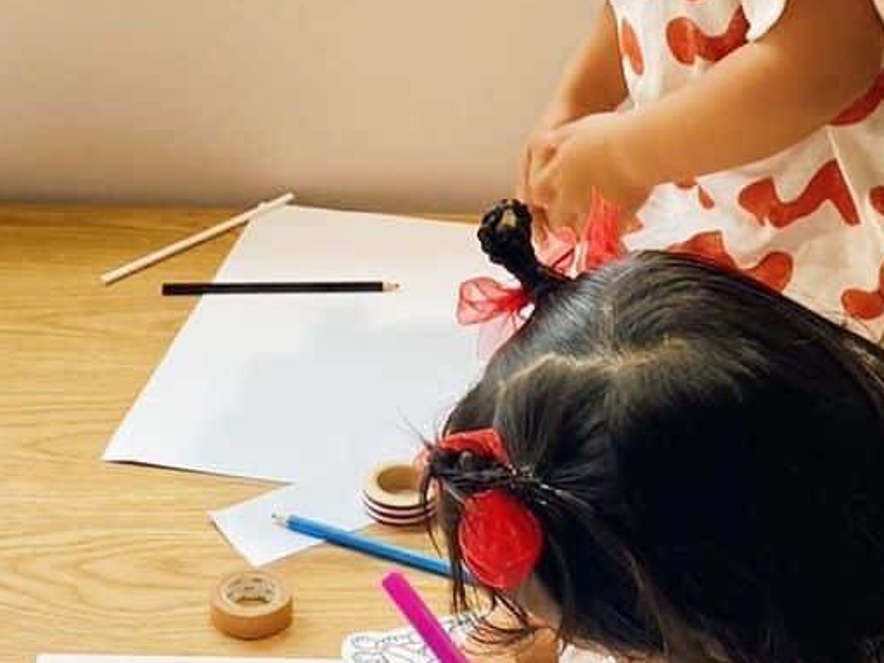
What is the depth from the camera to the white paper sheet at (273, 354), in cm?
108.5
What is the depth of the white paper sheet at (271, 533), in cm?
94.4
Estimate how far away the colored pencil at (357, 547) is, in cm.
92.0
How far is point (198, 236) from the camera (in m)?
1.274
